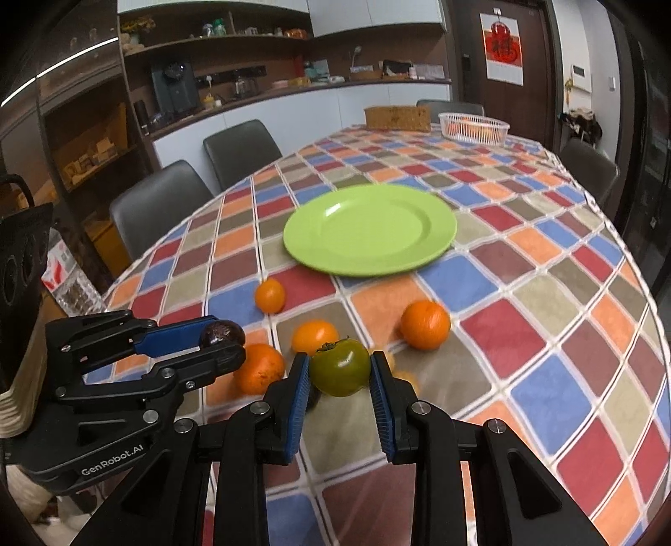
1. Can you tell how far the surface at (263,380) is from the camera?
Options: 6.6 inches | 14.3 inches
6.6 inches
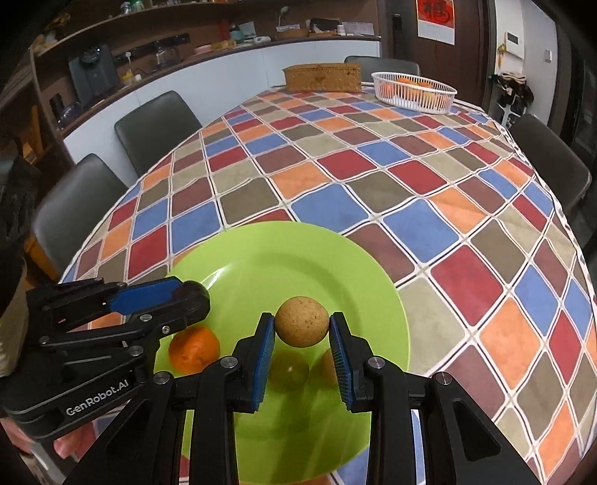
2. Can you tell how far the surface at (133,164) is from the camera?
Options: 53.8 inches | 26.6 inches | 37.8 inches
26.6 inches
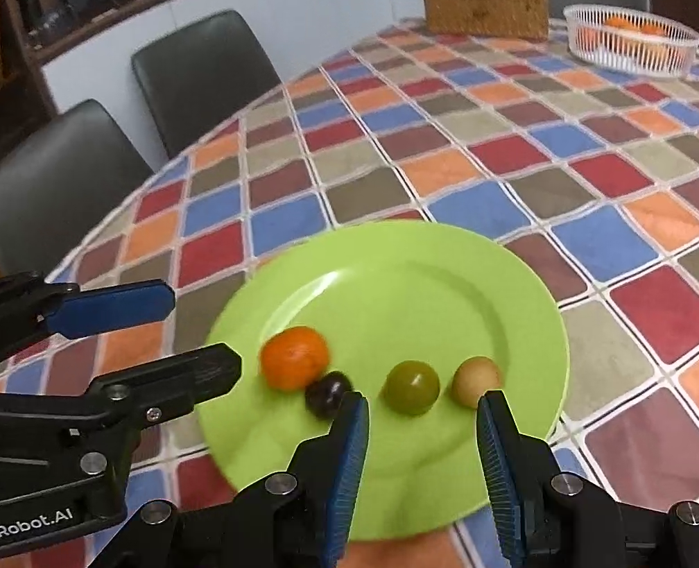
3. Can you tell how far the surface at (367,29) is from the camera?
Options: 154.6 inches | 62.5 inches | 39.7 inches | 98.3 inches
62.5 inches
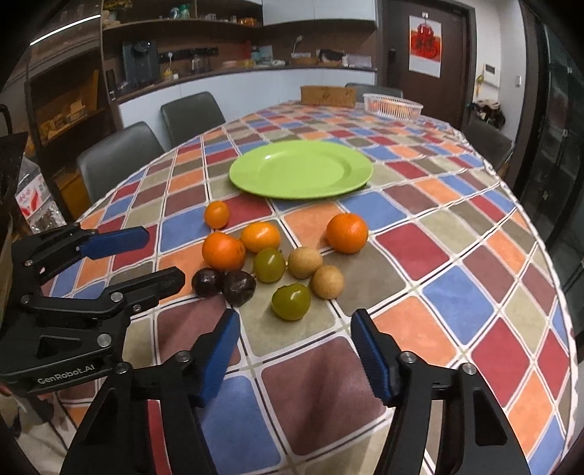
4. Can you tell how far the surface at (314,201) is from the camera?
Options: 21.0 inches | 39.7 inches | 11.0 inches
11.0 inches
